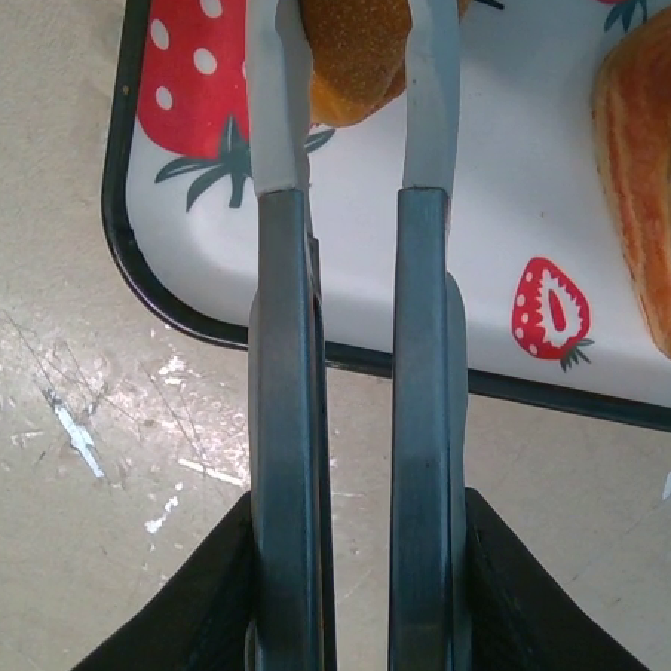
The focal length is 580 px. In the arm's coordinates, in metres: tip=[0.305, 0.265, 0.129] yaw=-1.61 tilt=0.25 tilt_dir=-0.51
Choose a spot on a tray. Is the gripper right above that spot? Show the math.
Tray: pixel (535, 257)
Spot straight below the gripper: (361, 519)
Offset right in the picture ≈ 0.076 m
Offset up in the picture ≈ 0.024 m
Picture right, in the arm's axes = (cos(yaw), sin(yaw)) = (cos(-1.61), sin(-1.61)) = (-0.039, -0.999)
Picture up, in the arm's axes = (-sin(yaw), cos(yaw)) = (0.999, -0.039)
Move = offset right × picture right + offset up × picture up = 0.076 × (-0.039, -0.999) + 0.024 × (0.999, -0.039) = (0.021, -0.077) m
New position = tip + move = (0.305, 0.265) + (0.021, -0.077) = (0.326, 0.188) m
Distance to move = √(0.021² + (-0.077)²) = 0.080 m
Lined up (within 0.02 m)? 0.080 ≥ 0.02, so no
